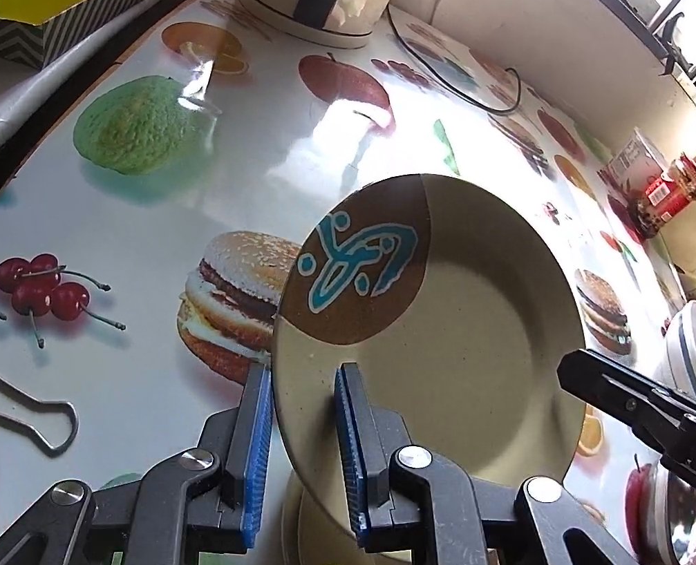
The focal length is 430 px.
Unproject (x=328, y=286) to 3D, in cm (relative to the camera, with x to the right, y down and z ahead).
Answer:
(-0.6, 0.1, 13.3)

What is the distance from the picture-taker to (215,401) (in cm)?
16.4

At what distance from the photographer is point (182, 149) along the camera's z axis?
0.218 metres

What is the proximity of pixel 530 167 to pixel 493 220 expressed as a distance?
0.934ft

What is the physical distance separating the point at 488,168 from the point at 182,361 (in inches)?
12.01

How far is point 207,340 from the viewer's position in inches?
6.92

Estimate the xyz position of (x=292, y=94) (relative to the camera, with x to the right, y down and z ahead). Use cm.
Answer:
(-3.8, -13.7, 28.7)

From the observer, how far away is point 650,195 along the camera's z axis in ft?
1.574

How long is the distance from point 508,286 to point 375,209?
0.235 feet

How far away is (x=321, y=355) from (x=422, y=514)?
0.217 feet

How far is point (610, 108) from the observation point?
0.601 metres

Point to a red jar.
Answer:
(674, 192)

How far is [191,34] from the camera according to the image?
275mm

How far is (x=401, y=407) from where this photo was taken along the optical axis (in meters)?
0.138

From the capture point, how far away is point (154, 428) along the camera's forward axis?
0.484ft

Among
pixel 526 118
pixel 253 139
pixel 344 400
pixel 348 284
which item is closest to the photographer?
pixel 344 400

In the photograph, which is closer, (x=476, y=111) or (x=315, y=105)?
(x=315, y=105)

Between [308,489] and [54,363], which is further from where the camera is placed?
[54,363]
